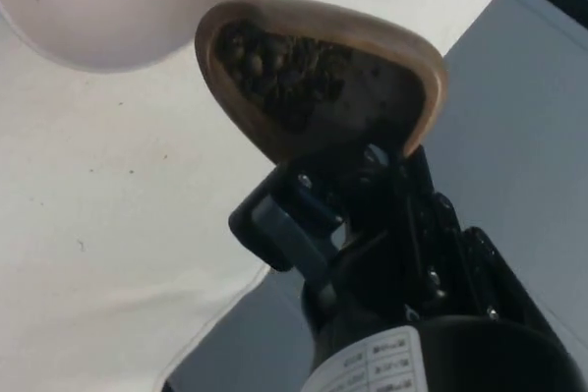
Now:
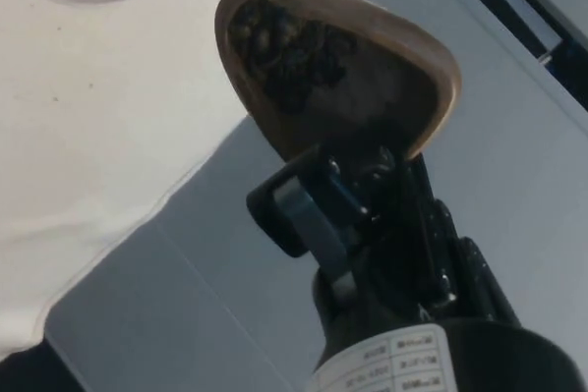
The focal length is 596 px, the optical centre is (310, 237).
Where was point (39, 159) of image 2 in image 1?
[125, 229]
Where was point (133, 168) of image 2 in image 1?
[225, 236]
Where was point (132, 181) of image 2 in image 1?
[226, 249]
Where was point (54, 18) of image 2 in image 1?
[112, 90]
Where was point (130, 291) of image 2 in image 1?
[263, 366]
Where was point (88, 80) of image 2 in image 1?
[159, 149]
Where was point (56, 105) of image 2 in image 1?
[131, 175]
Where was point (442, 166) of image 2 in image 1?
[585, 224]
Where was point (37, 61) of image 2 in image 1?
[103, 133]
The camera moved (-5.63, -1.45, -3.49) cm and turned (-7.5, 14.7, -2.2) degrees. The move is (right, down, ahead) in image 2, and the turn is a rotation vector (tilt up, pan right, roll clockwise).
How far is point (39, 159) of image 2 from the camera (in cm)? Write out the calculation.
Match in image 1: (125, 229)
Lens distortion: small
With the camera's turn undone = (125, 229) rotated by (7.5, -14.7, 2.2) degrees = (-63, 133)
Parallax in x = -63 - 39 = -102 px
Pixels from centre = -63 - 310 = -373 px
Depth = (focal length * move right - pixels from centre * move ahead) / parallax = (596 * (-5.63) - (-373) * (-3.49)) / (-102) = (-3355.48 - 1301.77) / (-102) = -4657.25 / (-102) = 45.7 cm
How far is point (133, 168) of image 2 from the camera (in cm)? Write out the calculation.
Match in image 1: (225, 236)
Lens distortion: small
With the camera's turn undone = (225, 236) rotated by (7.5, -14.7, 2.2) degrees = (59, 147)
Parallax in x = 59 - 133 = -74 px
Pixels from centre = 59 - 310 = -251 px
Depth = (focal length * move right - pixels from centre * move ahead) / parallax = (596 * (-5.63) - (-251) * (-3.49)) / (-74) = (-3355.48 - 875.99) / (-74) = -4231.47 / (-74) = 57.2 cm
